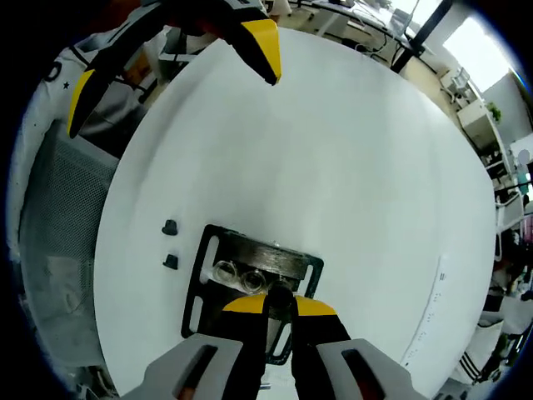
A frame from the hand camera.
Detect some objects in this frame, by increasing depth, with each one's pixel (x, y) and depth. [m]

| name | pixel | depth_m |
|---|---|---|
| black rubber stopper | [281, 297] | 0.116 |
| black plastic tray | [274, 261] | 0.146 |
| black rubber stopper | [171, 262] | 0.168 |
| black rubber stopper | [170, 228] | 0.171 |

